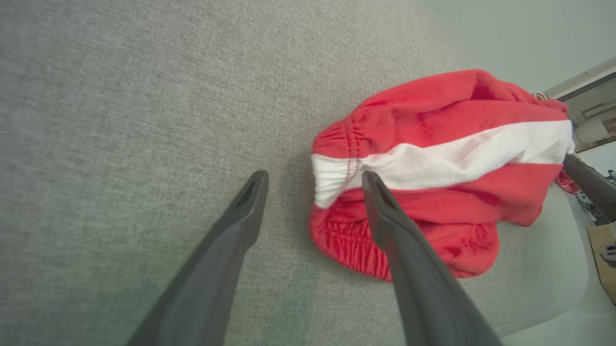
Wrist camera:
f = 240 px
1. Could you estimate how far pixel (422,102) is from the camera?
About 126 mm from the camera.
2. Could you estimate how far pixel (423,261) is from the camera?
About 67 mm from the camera.
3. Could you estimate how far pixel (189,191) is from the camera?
About 93 mm from the camera.
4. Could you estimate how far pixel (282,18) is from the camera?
About 144 mm from the camera.
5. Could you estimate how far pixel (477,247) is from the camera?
About 142 mm from the camera.
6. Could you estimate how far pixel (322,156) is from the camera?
About 95 mm from the camera.
